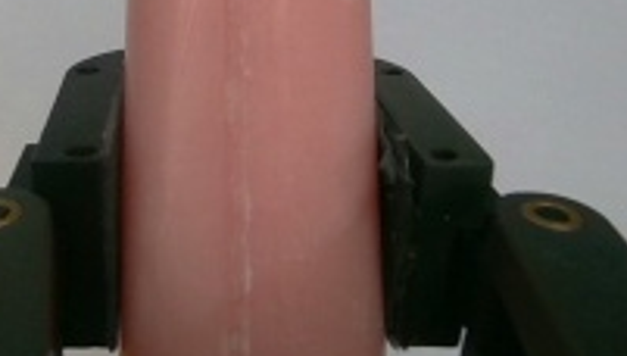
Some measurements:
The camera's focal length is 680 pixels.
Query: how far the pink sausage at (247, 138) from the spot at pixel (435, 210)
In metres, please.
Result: ~0.022 metres.
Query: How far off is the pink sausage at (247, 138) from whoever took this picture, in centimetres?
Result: ~7.0 centimetres.
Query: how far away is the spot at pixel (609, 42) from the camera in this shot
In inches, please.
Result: ~11.1 inches.
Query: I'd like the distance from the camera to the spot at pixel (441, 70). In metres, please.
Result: ~0.264 metres.
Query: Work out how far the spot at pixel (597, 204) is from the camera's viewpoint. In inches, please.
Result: ~10.3 inches.
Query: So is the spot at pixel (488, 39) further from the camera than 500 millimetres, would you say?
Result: No.
